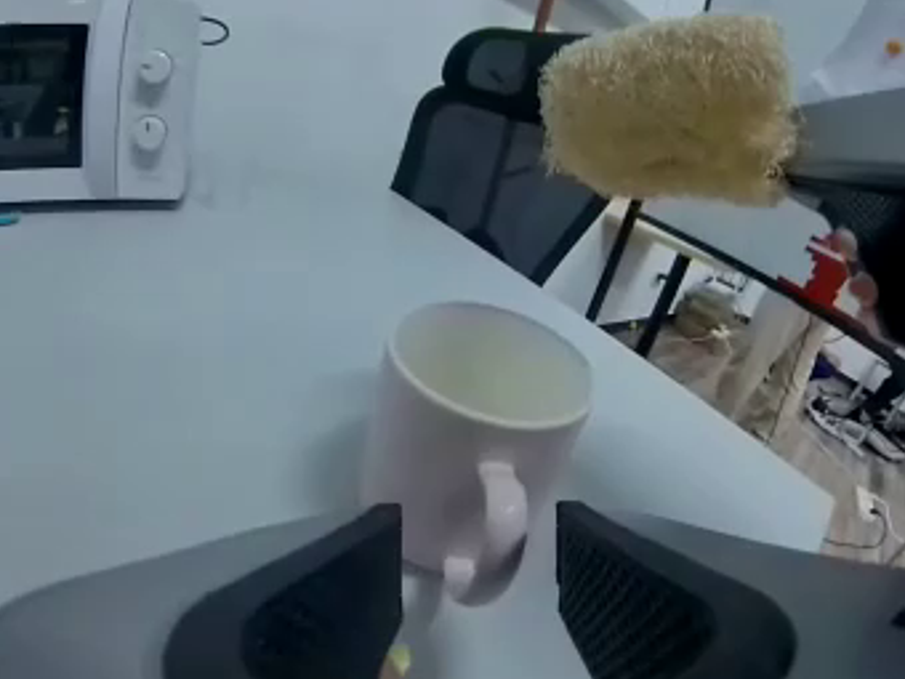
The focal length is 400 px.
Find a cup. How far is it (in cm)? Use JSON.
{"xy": [459, 448], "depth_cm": 12.0}
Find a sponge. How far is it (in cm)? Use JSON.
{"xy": [658, 107], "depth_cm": 11.6}
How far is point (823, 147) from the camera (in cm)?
10.6
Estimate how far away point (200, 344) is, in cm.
24.3
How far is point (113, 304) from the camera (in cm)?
24.7
